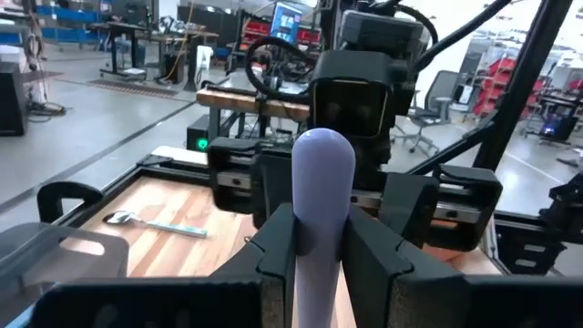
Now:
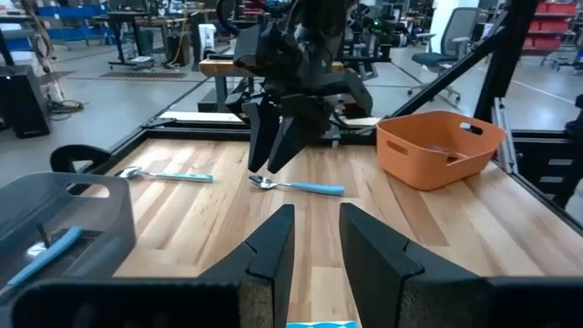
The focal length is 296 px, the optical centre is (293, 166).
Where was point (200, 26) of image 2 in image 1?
[199, 48]
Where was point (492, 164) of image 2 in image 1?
[477, 247]
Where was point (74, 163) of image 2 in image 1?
[62, 200]
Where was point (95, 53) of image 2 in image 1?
[87, 57]
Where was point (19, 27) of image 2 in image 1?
[12, 23]
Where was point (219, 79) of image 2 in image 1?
[213, 110]
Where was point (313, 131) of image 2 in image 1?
moved
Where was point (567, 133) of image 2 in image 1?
[541, 220]
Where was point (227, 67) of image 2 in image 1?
[223, 101]
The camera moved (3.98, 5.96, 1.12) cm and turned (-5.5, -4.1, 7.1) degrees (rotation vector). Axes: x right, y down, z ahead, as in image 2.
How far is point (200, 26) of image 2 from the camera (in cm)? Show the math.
Same point in image 1: (199, 48)
Lens distortion: small
With the camera's turn undone = (199, 48) rotated by (5.5, 4.1, -7.1) degrees = (203, 29)
Disparity in x = 203 - 200 = 3 px, too small to triangulate
Depth by eye ≈ 528.1 cm
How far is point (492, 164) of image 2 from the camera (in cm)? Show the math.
Same point in image 1: (477, 247)
Lens distortion: small
With the camera's turn undone = (477, 247) rotated by (5.5, 4.1, -7.1) degrees = (511, 195)
Disparity in y = 195 - 164 = 31 px
Pixels from centre = 195 - 166 = 29 px
Depth = (focal length · move down - pixels from centre · move ahead) / disparity = (296 · 5.96 - 29 · 1.12) / 31 = (1764.16 - 32.48) / 31 = 1731.68 / 31 = 55.9 cm
